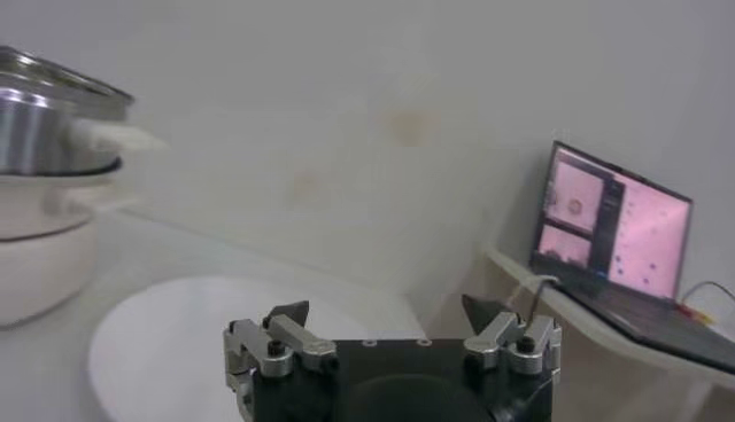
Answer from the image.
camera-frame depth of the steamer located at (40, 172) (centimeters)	30.3
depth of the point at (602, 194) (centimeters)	75.1
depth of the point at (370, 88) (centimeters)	68.6
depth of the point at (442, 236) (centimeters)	78.0
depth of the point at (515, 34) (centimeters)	70.3
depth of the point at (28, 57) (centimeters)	44.6
